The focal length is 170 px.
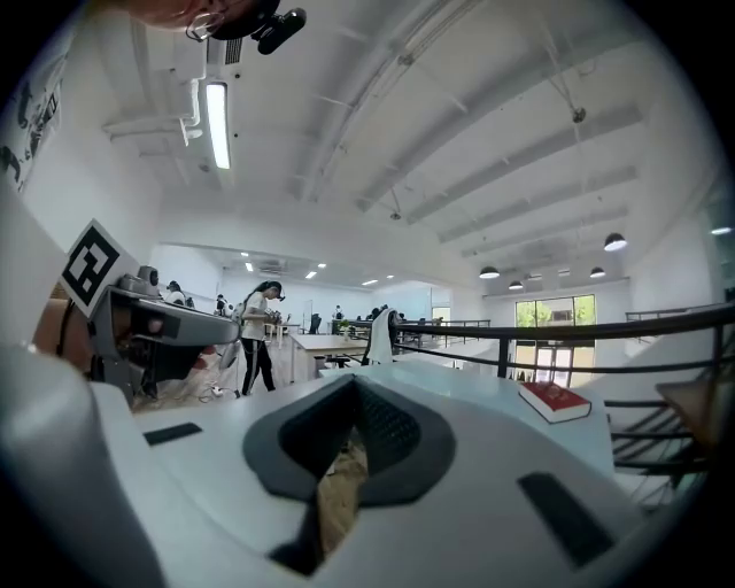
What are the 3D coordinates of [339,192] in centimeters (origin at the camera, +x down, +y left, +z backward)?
(-208.1, 43.3, -330.4)

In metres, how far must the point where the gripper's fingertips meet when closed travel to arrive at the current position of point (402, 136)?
3.173

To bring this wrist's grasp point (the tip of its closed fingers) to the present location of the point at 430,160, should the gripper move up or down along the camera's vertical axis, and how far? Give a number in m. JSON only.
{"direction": "up", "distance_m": 2.415}

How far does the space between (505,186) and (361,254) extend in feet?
11.759

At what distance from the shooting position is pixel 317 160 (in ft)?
7.786

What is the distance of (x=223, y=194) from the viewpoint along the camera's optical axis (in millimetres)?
2698

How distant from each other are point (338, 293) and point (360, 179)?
12.840 feet

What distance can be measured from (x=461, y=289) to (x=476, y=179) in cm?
370.1

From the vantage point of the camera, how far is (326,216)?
11.987 ft

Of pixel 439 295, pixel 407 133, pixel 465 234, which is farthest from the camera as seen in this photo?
pixel 439 295

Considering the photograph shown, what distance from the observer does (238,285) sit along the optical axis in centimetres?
546.9

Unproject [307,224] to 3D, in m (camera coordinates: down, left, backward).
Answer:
(-1.430, 1.118, -3.436)

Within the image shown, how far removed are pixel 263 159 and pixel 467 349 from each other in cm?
732.0

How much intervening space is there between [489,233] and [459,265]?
156.2cm

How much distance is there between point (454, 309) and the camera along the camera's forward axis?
5.229 m

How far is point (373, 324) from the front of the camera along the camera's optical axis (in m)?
1.673

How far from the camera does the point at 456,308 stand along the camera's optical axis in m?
5.260

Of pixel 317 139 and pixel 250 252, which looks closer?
pixel 317 139

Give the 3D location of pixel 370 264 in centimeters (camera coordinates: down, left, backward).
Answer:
(-64.1, -23.6, -399.3)

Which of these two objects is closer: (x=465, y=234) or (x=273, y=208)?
(x=273, y=208)

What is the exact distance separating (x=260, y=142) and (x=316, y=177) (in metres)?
1.109

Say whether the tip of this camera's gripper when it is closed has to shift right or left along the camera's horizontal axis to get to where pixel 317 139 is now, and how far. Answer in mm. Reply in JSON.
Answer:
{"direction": "left", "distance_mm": 624}

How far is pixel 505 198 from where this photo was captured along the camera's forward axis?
299.4cm

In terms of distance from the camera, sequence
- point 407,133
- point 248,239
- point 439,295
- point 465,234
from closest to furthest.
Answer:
1. point 407,133
2. point 248,239
3. point 465,234
4. point 439,295

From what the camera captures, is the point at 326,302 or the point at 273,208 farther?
the point at 326,302

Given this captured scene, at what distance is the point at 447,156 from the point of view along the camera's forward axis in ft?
7.888

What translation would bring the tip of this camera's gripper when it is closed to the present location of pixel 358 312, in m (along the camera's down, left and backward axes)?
(0.696, 0.042, -6.063)
